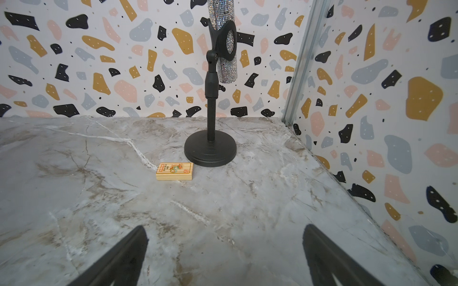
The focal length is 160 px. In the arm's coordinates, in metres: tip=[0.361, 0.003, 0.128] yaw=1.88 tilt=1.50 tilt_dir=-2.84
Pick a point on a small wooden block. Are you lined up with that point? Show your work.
Small wooden block: at (174, 171)
Spot straight below the gripper: below the image
Error right in the image ≈ -0.078 m
Error up in the image ≈ 0.157 m
Image right, in the arm's axes = (cos(yaw), sin(yaw)) = (cos(1.88), sin(1.88)) = (-0.304, 0.953)
Image up, in the arm's axes = (-sin(yaw), cos(yaw)) = (-0.953, -0.304)
Move = error right * image right + error up * image up = -0.078 * (-0.304, 0.953) + 0.157 * (-0.953, -0.304) = (-0.126, -0.122) m
Target = tip + move = (0.361, 0.003) + (-0.126, -0.122) = (0.235, -0.119) m
Distance to move = sqrt((-0.126)^2 + (-0.122)^2) = 0.175 m
Lined up (within 0.02 m)? 0.175 >= 0.02, so no
